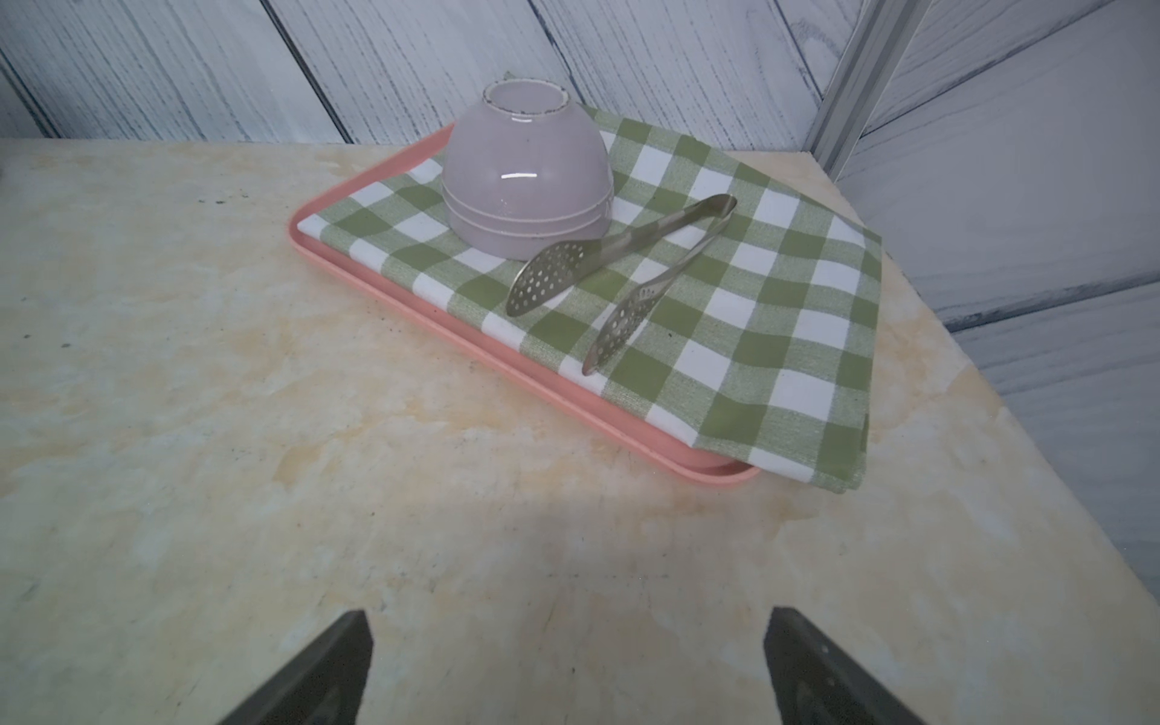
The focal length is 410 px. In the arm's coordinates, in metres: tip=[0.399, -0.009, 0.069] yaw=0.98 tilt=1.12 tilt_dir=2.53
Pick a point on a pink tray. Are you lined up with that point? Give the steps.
Pink tray: pixel (390, 300)
Going straight down, the gripper lands at: (568, 645)
Error right in the picture ≈ -0.095 m
Error up in the picture ≈ 0.142 m
Picture right, in the arm's axes = (cos(yaw), sin(yaw)) = (cos(0.98), sin(0.98)) = (0.557, 0.830)
Picture up, in the arm's axes = (-sin(yaw), cos(yaw)) = (-0.830, 0.557)
Move = error right × picture right + error up × picture up = -0.095 × (0.557, 0.830) + 0.142 × (-0.830, 0.557) = (-0.171, 0.000) m
Target = tip + move = (0.399, -0.009) + (-0.171, 0.000) = (0.228, -0.009) m
Distance to move = √((-0.171)² + 0.000²) = 0.171 m
Lined up (within 0.02 m)? 0.171 ≥ 0.02, so no
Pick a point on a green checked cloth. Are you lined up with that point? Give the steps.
Green checked cloth: pixel (785, 300)
Going straight down, the gripper lands at: (568, 645)
Error right in the picture ≈ 0.113 m
Error up in the picture ≈ 0.144 m
Picture right, in the arm's axes = (cos(yaw), sin(yaw)) = (cos(0.98), sin(0.98)) = (0.557, 0.830)
Picture up, in the arm's axes = (-sin(yaw), cos(yaw)) = (-0.830, 0.557)
Move = error right × picture right + error up × picture up = 0.113 × (0.557, 0.830) + 0.144 × (-0.830, 0.557) = (-0.057, 0.174) m
Target = tip + move = (0.399, -0.009) + (-0.057, 0.174) = (0.342, 0.165) m
Distance to move = √((-0.057)² + 0.174²) = 0.183 m
Lined up (within 0.02 m)? 0.183 ≥ 0.02, so no
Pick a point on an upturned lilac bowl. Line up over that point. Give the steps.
Upturned lilac bowl: pixel (524, 182)
Going straight down, the gripper lands at: (568, 645)
Error right in the picture ≈ -0.026 m
Error up in the picture ≈ 0.184 m
Picture right, in the arm's axes = (cos(yaw), sin(yaw)) = (cos(0.98), sin(0.98)) = (0.557, 0.830)
Picture up, in the arm's axes = (-sin(yaw), cos(yaw)) = (-0.830, 0.557)
Move = error right × picture right + error up × picture up = -0.026 × (0.557, 0.830) + 0.184 × (-0.830, 0.557) = (-0.167, 0.081) m
Target = tip + move = (0.399, -0.009) + (-0.167, 0.081) = (0.232, 0.072) m
Distance to move = √((-0.167)² + 0.081²) = 0.186 m
Lined up already (within 0.02 m)? 0.186 ≥ 0.02, so no
